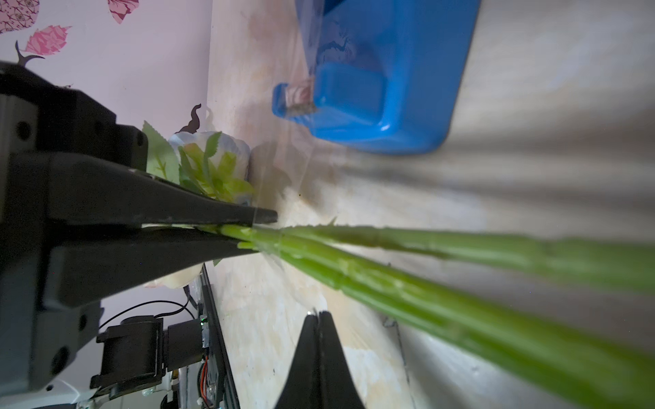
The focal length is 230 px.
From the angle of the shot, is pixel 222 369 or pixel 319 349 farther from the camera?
pixel 222 369

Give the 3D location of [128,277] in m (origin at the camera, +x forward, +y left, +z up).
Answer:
(0.087, 0.073, -0.029)

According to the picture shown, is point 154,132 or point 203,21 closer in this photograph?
point 154,132

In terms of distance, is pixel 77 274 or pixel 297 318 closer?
pixel 77 274

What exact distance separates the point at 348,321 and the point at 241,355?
21.8 cm

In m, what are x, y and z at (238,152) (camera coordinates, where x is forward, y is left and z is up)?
(0.226, 0.080, 0.041)

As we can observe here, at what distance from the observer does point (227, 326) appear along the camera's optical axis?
0.331 metres

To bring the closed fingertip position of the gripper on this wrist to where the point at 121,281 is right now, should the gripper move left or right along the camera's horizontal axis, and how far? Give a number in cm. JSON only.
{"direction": "left", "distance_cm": 7.5}

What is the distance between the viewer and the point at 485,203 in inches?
2.51

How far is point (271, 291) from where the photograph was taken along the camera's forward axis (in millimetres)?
199

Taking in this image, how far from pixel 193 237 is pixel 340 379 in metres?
0.077

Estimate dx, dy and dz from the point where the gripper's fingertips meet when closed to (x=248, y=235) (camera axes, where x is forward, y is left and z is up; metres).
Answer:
(0.009, 0.033, 0.035)

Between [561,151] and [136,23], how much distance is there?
2.320 ft

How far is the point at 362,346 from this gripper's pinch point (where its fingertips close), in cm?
2.7

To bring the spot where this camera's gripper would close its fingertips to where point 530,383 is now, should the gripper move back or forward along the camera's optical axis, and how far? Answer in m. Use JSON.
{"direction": "back", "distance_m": 0.038}

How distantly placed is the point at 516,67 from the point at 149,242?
128 millimetres

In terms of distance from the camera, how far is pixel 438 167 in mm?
75

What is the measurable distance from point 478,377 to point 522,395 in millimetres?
10

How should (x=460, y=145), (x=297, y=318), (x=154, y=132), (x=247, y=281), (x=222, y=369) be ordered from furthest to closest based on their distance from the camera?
(x=222, y=369) > (x=247, y=281) > (x=297, y=318) > (x=154, y=132) > (x=460, y=145)

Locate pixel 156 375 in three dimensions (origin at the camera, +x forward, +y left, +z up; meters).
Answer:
(0.326, 0.232, -0.237)

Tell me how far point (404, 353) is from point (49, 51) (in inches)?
28.45

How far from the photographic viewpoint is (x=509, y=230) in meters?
0.060

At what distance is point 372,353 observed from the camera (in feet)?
0.332

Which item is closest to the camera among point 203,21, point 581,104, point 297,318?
point 581,104

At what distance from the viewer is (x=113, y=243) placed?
8.3 cm

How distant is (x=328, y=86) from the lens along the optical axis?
60mm

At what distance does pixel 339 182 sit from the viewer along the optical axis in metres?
0.120
